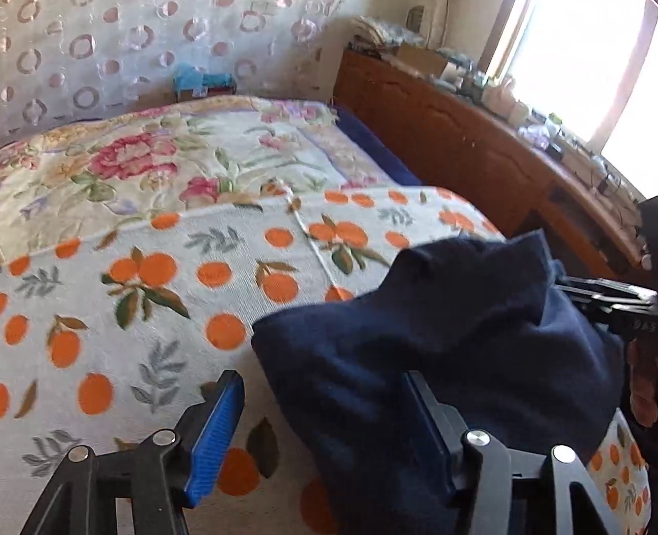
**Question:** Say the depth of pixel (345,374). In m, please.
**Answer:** I'd say 0.119 meters.

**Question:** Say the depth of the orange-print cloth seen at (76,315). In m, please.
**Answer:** I'd say 0.132 meters.

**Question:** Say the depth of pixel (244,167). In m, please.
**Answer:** I'd say 0.733 meters.

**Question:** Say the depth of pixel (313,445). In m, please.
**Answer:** I'd say 0.107 meters.

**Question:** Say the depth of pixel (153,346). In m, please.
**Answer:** I'd say 0.136 meters.

